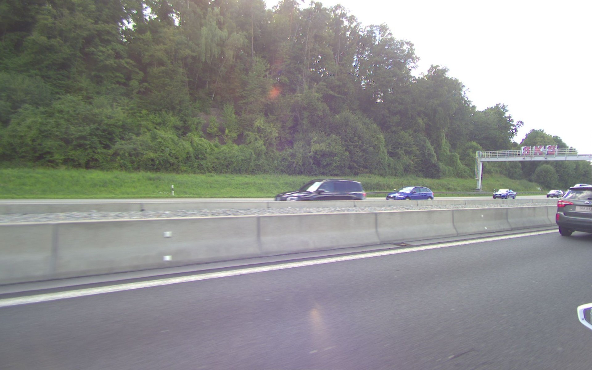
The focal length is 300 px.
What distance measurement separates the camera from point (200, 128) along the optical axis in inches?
2016

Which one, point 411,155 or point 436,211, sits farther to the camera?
point 411,155

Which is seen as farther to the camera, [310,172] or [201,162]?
[310,172]

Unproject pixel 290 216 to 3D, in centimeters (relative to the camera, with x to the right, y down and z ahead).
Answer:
(-18, 65, 706)

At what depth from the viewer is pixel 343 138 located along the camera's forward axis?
194 feet

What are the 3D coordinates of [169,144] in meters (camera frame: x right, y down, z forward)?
(-16.98, -5.47, 40.06)

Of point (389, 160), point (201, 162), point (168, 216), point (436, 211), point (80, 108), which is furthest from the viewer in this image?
point (389, 160)

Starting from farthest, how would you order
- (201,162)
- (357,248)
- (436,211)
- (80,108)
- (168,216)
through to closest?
(201,162)
(80,108)
(436,211)
(357,248)
(168,216)

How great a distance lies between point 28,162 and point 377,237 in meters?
39.5

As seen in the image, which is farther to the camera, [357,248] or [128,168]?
[128,168]

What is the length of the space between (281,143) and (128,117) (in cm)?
2466

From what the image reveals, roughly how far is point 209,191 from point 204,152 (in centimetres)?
1344

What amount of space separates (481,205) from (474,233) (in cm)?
374

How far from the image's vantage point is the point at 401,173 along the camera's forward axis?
66.9 meters

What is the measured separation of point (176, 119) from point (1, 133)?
19.1 metres

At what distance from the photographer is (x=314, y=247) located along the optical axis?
7.14 meters

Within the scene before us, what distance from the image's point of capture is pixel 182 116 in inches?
1840

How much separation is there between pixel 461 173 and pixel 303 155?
49.1 meters

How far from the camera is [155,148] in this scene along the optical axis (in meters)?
39.0

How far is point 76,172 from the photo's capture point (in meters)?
29.6

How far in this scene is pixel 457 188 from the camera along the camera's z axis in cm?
5952

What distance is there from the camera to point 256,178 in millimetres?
38601

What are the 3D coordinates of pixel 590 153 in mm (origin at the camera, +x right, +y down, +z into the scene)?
(46695, -5198, 48499)
